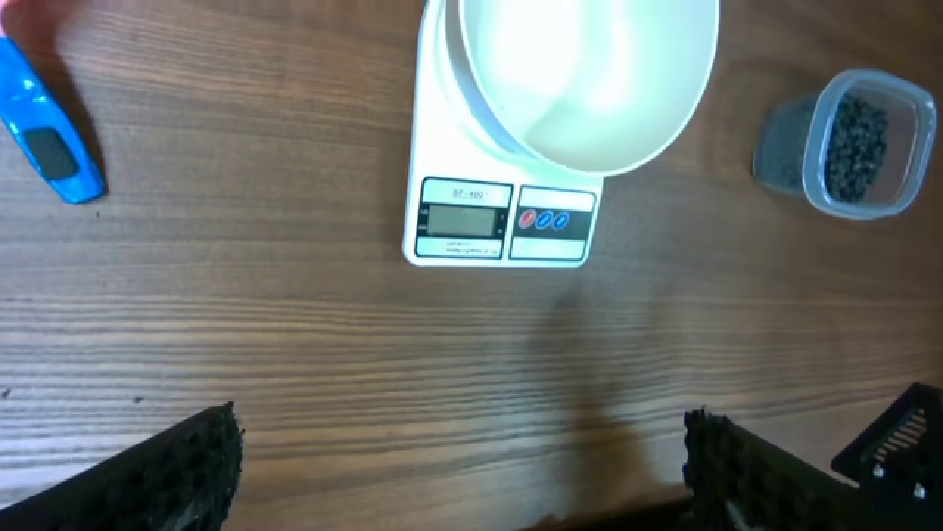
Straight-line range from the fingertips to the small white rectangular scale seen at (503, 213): 0.258 meters.
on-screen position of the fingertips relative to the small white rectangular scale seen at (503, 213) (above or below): Below.
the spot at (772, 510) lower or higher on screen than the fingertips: Lower.
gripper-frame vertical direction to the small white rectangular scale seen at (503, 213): Down.
